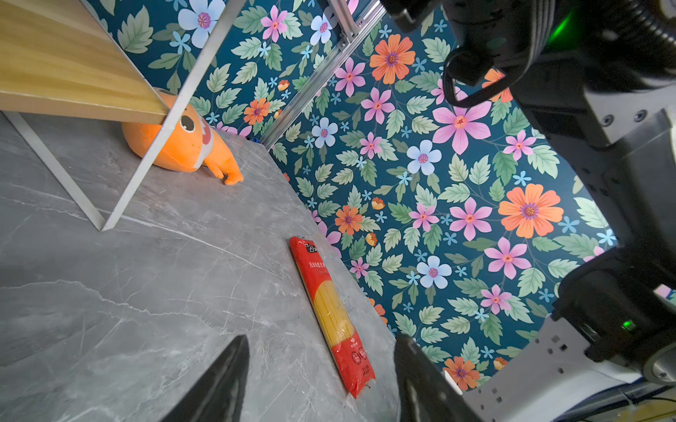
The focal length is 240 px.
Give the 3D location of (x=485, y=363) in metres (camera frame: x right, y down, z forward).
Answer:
(0.427, 0.373, 0.624)

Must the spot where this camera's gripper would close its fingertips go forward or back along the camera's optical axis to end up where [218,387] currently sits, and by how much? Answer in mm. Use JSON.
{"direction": "back", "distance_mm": 27}

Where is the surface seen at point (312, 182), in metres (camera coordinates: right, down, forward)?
(-0.039, -0.095, 0.779)

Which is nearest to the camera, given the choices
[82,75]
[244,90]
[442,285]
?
[82,75]

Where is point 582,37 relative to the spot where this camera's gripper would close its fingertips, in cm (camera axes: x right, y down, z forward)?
(14.7, -14.4, 3.9)

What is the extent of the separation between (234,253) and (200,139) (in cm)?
17.8

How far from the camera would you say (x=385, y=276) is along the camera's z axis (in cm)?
71.4

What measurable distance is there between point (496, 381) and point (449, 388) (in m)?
0.356

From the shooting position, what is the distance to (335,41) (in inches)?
26.09

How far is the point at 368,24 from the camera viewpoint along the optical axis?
648mm

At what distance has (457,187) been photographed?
24.31 inches

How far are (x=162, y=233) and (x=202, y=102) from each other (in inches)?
14.32

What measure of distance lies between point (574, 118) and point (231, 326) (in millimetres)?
383

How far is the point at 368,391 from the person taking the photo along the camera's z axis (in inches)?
17.03

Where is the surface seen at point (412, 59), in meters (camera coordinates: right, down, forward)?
(0.236, -0.386, 0.632)

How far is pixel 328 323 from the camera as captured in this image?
43.6 cm

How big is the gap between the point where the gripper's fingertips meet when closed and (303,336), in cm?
33.4

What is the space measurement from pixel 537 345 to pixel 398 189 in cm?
44.7

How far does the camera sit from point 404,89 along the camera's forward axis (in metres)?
0.646

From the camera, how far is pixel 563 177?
1.743 ft

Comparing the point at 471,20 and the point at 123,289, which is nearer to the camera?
the point at 471,20

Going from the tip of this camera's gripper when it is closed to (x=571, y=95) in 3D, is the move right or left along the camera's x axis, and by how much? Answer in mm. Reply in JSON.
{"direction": "right", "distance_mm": 154}

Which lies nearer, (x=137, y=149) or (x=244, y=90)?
(x=137, y=149)

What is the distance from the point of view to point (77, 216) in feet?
0.834

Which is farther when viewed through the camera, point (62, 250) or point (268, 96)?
point (268, 96)

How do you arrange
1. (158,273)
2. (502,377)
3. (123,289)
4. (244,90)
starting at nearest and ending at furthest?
1. (123,289)
2. (158,273)
3. (502,377)
4. (244,90)

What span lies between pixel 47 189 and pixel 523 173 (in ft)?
2.721
